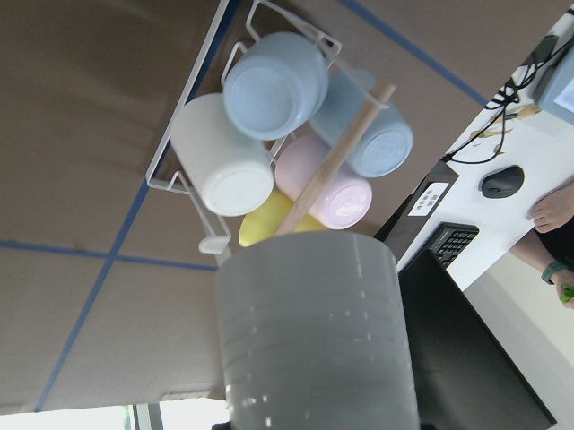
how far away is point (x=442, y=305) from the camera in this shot Roughly 70.4 cm.
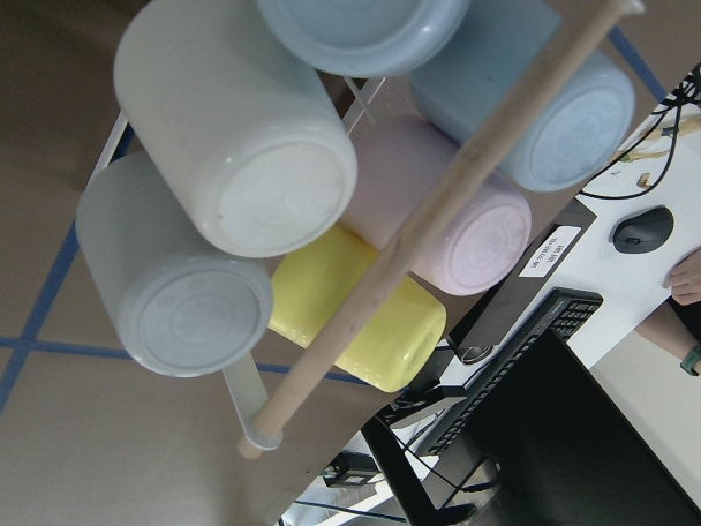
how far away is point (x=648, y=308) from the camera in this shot Roughly 106.7 cm.
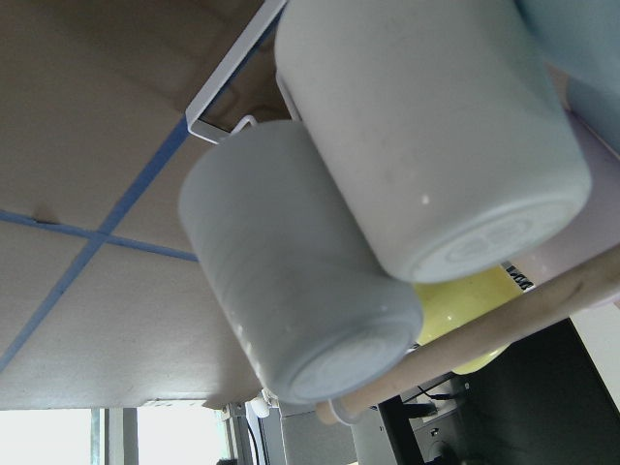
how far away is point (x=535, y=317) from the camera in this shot Roughly 15.5 cm.
